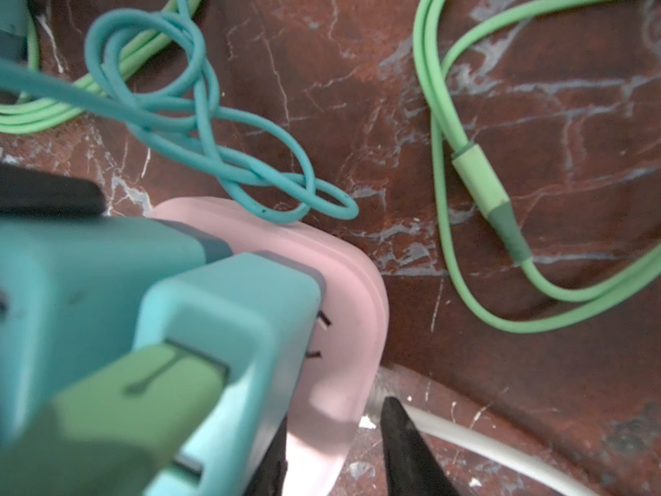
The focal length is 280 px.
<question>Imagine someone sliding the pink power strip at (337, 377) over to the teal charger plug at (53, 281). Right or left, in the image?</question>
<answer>Left</answer>
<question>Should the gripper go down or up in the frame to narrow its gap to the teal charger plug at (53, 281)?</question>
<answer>Up</answer>
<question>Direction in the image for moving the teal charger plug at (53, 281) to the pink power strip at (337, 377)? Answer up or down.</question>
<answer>Down</answer>
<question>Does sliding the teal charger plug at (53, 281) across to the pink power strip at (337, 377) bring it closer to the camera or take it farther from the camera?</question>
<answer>Farther</answer>
